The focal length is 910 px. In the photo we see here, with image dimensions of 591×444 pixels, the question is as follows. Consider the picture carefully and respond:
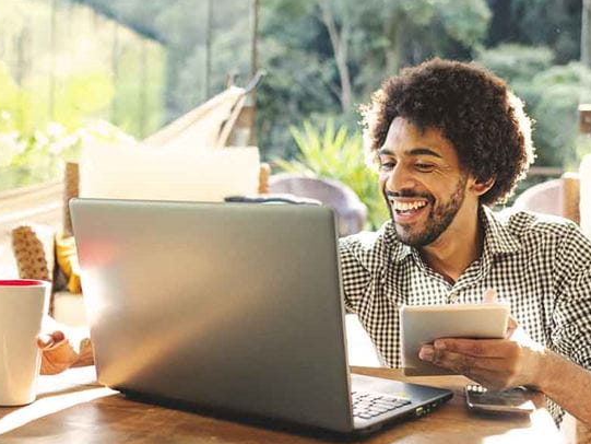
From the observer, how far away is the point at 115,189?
2724 millimetres

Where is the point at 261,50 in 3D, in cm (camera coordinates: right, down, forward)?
(-34, -169, 898)

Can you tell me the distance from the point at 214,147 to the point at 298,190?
39 cm

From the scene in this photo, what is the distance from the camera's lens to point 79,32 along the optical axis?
4242 mm

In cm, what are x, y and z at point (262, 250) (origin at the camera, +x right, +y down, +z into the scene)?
(-3, 2, 72)

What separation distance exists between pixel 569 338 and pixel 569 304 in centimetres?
5

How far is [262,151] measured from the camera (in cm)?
868

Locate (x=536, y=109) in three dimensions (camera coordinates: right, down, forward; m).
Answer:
(2.26, -1.05, 8.54)

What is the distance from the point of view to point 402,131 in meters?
1.36

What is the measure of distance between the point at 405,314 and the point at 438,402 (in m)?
0.13

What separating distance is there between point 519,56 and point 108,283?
26.8ft

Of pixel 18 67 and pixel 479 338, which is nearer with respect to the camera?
pixel 479 338

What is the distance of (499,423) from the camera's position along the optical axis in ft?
2.73

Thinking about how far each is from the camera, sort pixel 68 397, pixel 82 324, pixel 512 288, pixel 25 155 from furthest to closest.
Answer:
pixel 25 155, pixel 82 324, pixel 512 288, pixel 68 397

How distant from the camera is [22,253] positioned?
2.52 metres

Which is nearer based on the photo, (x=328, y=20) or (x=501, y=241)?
(x=501, y=241)

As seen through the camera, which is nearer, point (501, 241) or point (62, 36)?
point (501, 241)

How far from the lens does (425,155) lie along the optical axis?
4.42ft

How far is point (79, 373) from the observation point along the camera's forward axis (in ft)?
3.36

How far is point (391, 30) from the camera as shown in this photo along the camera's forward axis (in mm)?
8808

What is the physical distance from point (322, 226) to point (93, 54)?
394cm

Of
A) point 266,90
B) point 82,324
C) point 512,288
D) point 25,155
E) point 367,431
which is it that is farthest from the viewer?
point 266,90

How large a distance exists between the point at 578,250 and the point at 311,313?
0.67 m
